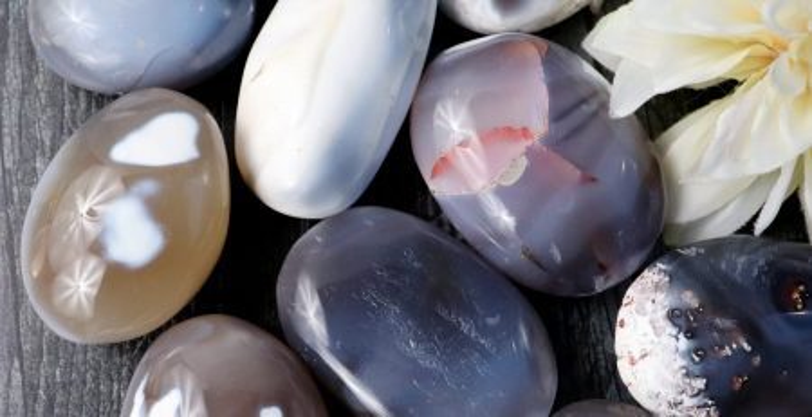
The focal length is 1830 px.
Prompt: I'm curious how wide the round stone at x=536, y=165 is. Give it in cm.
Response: About 3.9 cm.

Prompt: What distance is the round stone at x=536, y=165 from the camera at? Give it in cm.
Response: I'd estimate 36.3 cm.

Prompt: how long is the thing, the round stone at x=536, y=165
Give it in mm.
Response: around 58 mm

